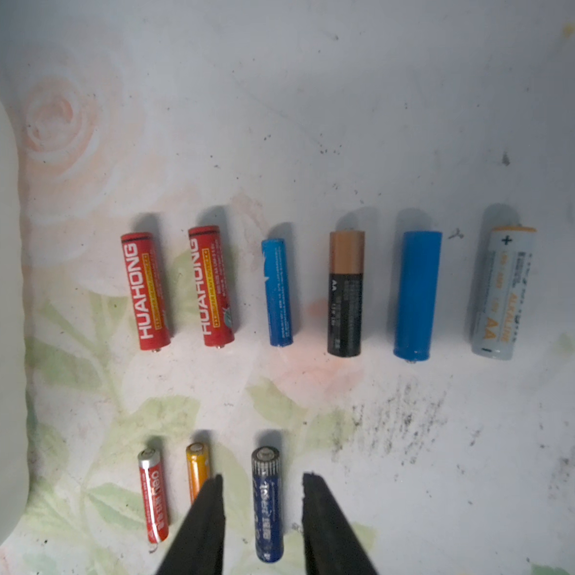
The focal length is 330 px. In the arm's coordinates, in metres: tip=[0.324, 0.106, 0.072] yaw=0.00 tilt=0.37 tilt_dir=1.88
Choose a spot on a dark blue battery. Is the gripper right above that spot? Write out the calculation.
Dark blue battery: pixel (265, 506)
Going straight down, the gripper lands at: (268, 399)
Gap right in the picture ≈ 0.000 m
Gap up in the picture ≈ -0.044 m
Picture right, in the arm's axes = (cos(yaw), sin(yaw)) = (cos(0.00), sin(0.00)) = (1.000, 0.000)
Picture up, in the arm's axes = (-sin(yaw), cos(yaw)) = (0.000, 1.000)
Move = gap right × picture right + gap up × picture up = 0.000 × (1.000, 0.000) + (-0.044) × (0.000, 1.000) = (0.000, -0.044) m
New position = tip + move = (0.324, 0.106) + (0.000, -0.044) = (0.324, 0.062) m
Length of the move = √(0.000² + (-0.044)²) = 0.044 m
Lined up (within 0.02 m)? 0.044 ≥ 0.02, so no
